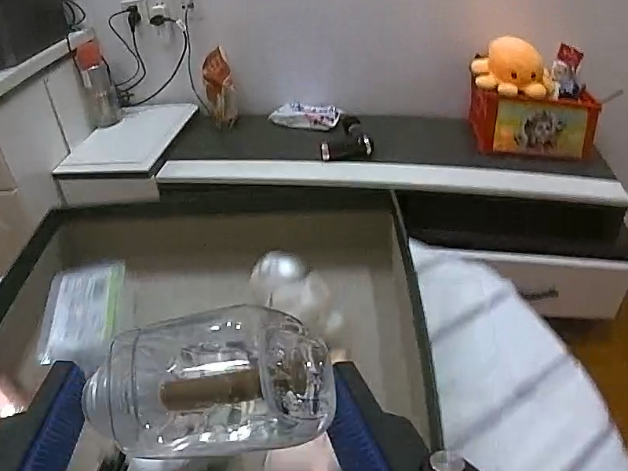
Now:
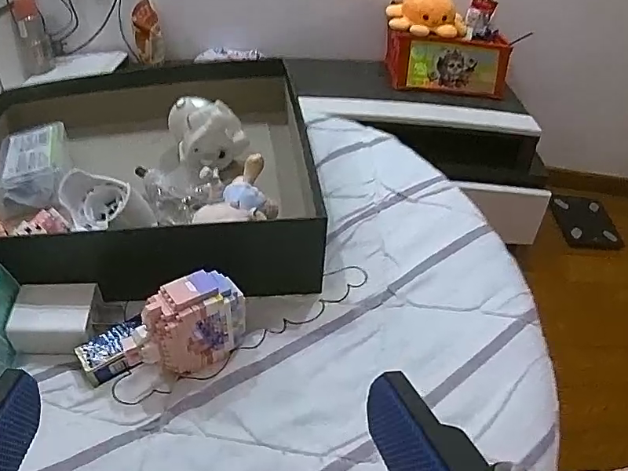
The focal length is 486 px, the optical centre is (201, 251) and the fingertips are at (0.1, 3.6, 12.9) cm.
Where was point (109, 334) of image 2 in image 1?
out of view
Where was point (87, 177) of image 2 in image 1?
[150, 354]
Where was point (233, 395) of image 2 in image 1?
out of view
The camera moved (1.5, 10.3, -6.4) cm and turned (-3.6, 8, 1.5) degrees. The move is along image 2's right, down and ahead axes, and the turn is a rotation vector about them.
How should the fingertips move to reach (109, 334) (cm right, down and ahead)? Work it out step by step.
Match in image 1: out of view, so can't triangulate
Depth by eye ≈ 25.6 cm
Right of the camera = (x − centre x) × depth ÷ focal length = (109 − 201) × 25.6 ÷ 486 = -4.8 cm
Down from the camera = (y − centre y) × depth ÷ focal length = (334 − 251) × 25.6 ÷ 486 = 4.4 cm
From the fingertips = (right, down, depth) − fingertips = (-4.8, 4.4, 25.6) − (0.1, 3.6, 12.9) = (-4.9, 0.8, 12.7) cm
If I closed now, would that point be between the fingertips? no
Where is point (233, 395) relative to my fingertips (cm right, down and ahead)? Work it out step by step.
Match in image 1: out of view, so can't triangulate
Depth by eye ≈ 23.2 cm
Right of the camera ≈ 1.6 cm
Down from the camera ≈ 7.1 cm
From the fingertips = (right, down, depth) − fingertips = (1.6, 7.1, 23.2) − (0.1, 3.6, 12.9) = (1.5, 3.5, 10.3) cm
If I closed now, would that point be between the fingertips? no
